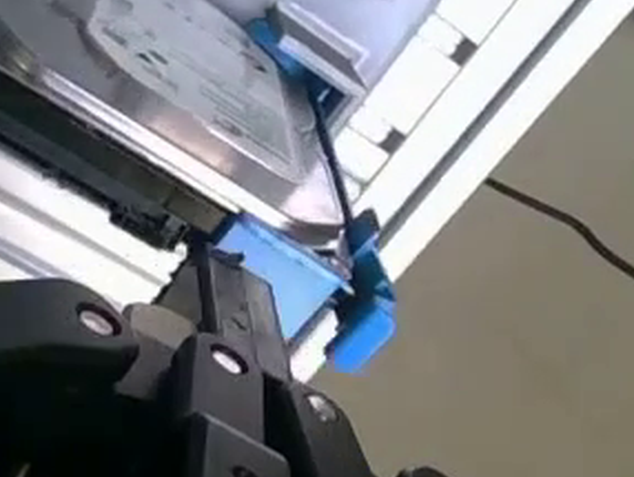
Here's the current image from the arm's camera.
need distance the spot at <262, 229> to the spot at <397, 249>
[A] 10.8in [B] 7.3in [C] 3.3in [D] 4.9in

[B] 7.3in

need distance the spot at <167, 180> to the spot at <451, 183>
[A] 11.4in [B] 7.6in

[B] 7.6in

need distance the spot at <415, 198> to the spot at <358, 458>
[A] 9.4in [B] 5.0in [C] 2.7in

[A] 9.4in

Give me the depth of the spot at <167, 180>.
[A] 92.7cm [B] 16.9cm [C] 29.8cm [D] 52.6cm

[B] 16.9cm

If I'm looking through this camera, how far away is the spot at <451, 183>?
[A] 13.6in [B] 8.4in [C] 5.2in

[A] 13.6in

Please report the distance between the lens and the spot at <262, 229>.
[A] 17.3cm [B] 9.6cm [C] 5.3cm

[A] 17.3cm

